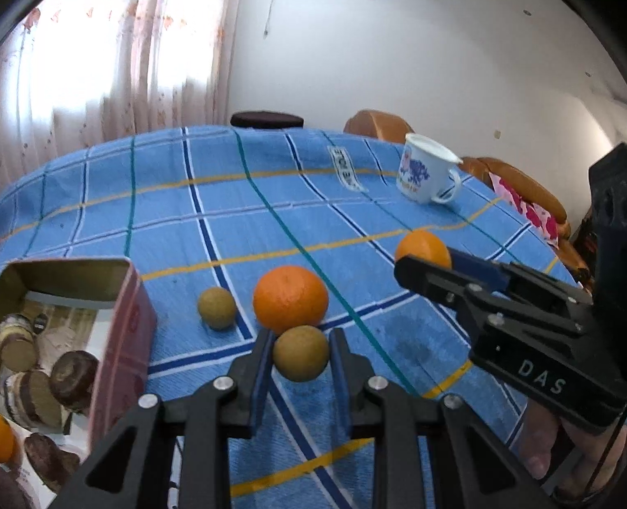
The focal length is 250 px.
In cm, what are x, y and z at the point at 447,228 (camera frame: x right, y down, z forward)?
(19.9, -4.2, 33.4)

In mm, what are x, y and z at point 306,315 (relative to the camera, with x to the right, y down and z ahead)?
(-4, 36, 145)

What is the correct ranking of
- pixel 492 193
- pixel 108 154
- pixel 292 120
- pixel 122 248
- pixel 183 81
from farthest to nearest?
pixel 292 120
pixel 183 81
pixel 492 193
pixel 108 154
pixel 122 248

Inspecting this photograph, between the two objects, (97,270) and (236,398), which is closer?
(236,398)

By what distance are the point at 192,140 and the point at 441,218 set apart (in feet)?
1.266

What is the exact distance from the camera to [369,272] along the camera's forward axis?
218 millimetres

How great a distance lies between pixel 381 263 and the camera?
0.756ft

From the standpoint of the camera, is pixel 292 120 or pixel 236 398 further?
pixel 292 120

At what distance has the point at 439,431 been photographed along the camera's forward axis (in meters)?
0.056

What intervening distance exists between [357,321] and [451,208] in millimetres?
330

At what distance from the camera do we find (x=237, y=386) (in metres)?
0.072

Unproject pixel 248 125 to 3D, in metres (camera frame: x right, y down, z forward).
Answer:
(-0.501, -1.027, 1.758)

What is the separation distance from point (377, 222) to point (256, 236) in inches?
5.71

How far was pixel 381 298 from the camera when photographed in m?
0.197

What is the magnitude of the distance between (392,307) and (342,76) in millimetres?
2431

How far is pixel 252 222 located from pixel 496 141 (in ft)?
9.964

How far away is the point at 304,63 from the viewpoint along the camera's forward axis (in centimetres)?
184.5

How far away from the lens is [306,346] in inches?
4.05

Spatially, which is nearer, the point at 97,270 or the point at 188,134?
the point at 97,270

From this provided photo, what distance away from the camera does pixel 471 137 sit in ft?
6.820

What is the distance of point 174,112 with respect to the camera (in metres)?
1.334

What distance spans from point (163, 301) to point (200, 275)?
0.036 m

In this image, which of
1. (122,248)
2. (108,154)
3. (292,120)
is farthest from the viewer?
(292,120)
